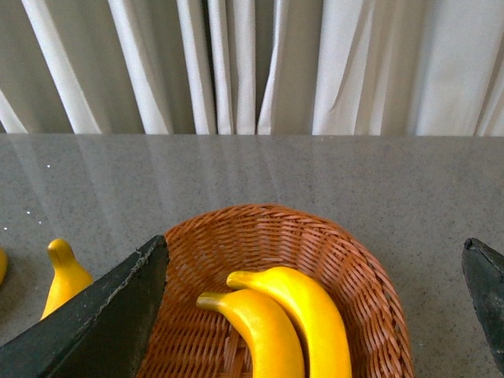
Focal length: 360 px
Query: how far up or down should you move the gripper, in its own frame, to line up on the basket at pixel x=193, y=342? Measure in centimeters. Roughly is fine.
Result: Move the gripper 22 centimeters down.
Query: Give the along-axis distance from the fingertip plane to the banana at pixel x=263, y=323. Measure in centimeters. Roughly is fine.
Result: 10 centimeters forward.
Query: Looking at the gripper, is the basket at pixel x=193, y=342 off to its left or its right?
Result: Left, that's it.
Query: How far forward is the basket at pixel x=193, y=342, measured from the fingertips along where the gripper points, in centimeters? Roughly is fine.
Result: Around 12 centimeters forward.
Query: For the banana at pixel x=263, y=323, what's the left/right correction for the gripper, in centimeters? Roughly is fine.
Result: Should be 3 centimeters left.
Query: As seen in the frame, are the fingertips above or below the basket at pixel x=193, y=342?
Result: The fingertips appear above the basket at pixel x=193, y=342 in the frame.
